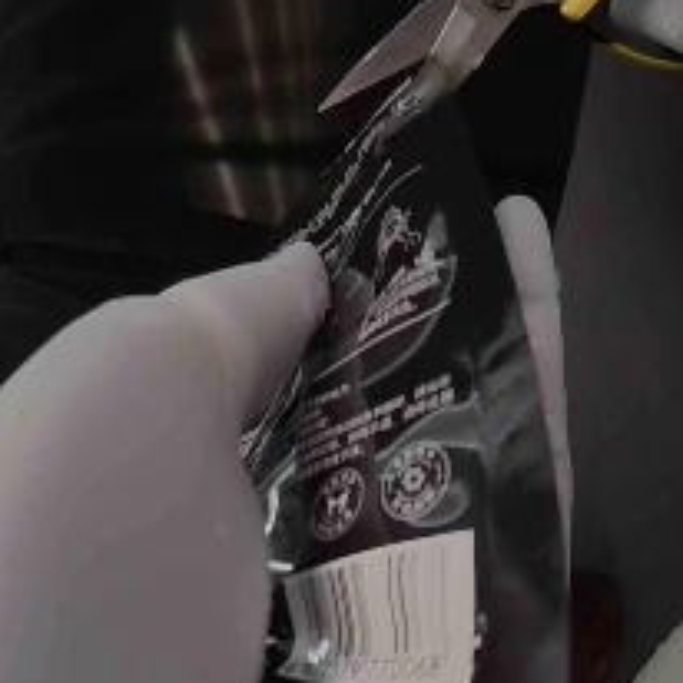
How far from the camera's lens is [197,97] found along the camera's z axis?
3.280 ft

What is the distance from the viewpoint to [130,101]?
3.313 ft

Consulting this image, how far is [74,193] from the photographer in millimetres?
1141

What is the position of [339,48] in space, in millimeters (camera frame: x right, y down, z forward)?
(18, -509, 927)

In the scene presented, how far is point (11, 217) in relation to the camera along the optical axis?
3.921 ft

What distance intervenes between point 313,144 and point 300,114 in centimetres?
6.3

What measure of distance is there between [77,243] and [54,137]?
279mm

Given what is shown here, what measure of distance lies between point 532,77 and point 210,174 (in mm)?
783

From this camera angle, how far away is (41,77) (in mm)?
982

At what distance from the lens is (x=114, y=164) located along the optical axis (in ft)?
3.577

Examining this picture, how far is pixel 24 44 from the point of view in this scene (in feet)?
3.080

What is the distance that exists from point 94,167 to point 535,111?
1.131 m

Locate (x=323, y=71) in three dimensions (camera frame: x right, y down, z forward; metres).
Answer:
(-0.021, -0.478, 0.952)

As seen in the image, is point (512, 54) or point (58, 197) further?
point (58, 197)

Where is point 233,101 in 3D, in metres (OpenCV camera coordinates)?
(-0.235, -0.461, 0.999)

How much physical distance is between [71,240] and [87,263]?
8.8cm

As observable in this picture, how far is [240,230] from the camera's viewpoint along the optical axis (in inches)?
45.26

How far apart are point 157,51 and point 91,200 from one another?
16.67 inches

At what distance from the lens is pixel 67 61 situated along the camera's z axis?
37.82 inches
